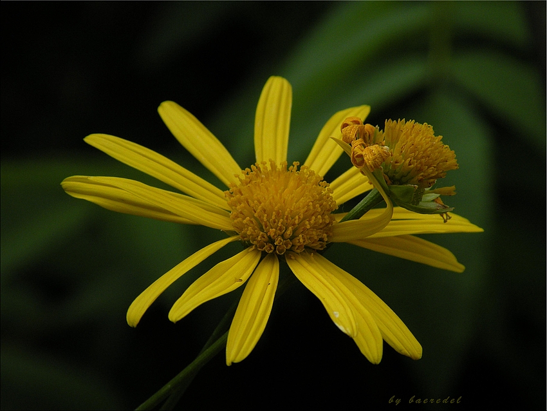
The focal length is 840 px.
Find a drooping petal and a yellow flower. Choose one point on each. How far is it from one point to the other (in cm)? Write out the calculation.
Drooping petal: pixel (167, 201), depth ≈ 9.4 cm
Yellow flower: pixel (271, 225), depth ≈ 9.7 cm
Gap in the image plane ≈ 1.2 cm
Depth gap = 9.7 - 9.4 = 0.3 cm
Distance = √(gap in the image plane² + depth gap²) = √(1.2² + 0.3²) = 1.2 cm
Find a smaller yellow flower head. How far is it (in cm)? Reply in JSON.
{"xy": [399, 151], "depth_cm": 9.2}
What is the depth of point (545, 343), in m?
0.137
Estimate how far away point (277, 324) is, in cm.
13.0
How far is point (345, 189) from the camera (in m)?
0.105
